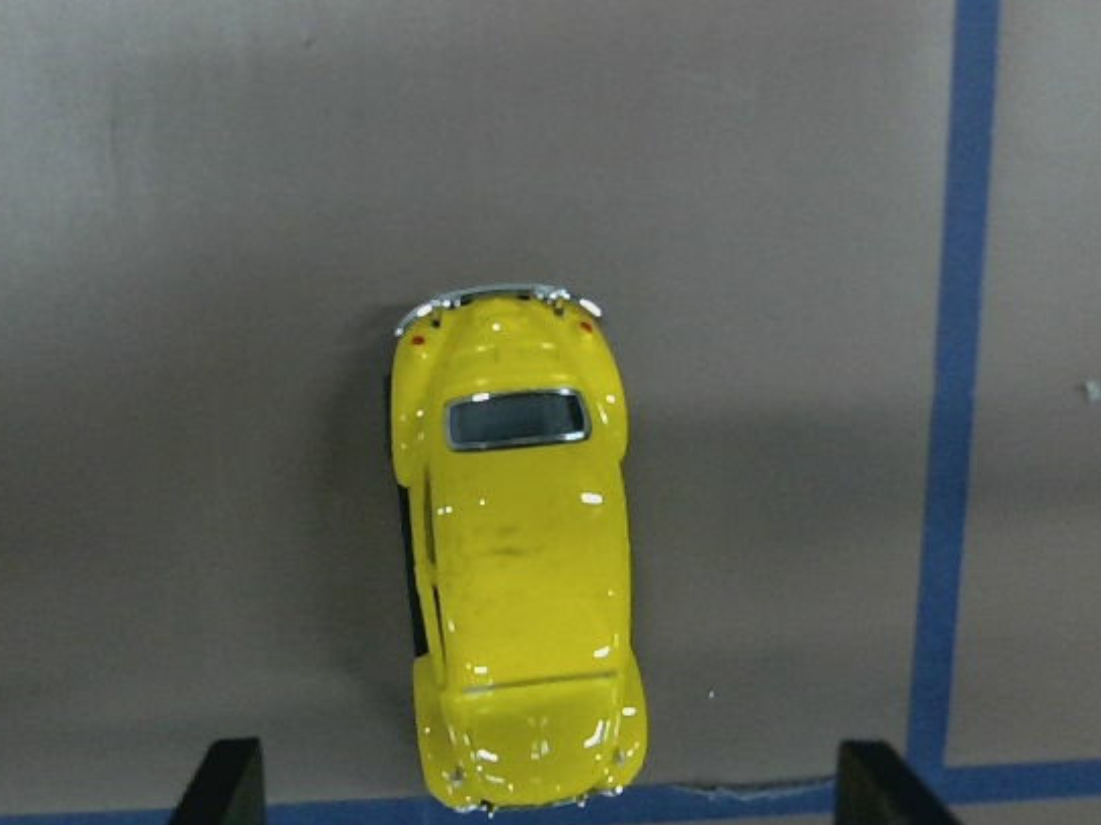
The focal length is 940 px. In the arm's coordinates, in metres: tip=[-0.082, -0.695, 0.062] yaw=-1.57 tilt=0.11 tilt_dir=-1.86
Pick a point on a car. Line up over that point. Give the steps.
Car: at (509, 414)
Spot straight below the gripper: (522, 713)
Error right in the picture ≈ -0.001 m
Error up in the picture ≈ 0.057 m
Picture right, in the arm's axes = (cos(yaw), sin(yaw)) = (cos(-1.57), sin(-1.57)) = (0.001, -1.000)
Picture up, in the arm's axes = (-sin(yaw), cos(yaw)) = (1.000, 0.001)
Move = error right × picture right + error up × picture up = -0.001 × (0.001, -1.000) + 0.057 × (1.000, 0.001) = (0.057, 0.001) m
New position = tip + move = (-0.082, -0.695) + (0.057, 0.001) = (-0.025, -0.694) m
Length of the move = √(0.057² + 0.001²) = 0.057 m
Lined up before the move (within 0.02 m)? 0.057 ≥ 0.02, so no
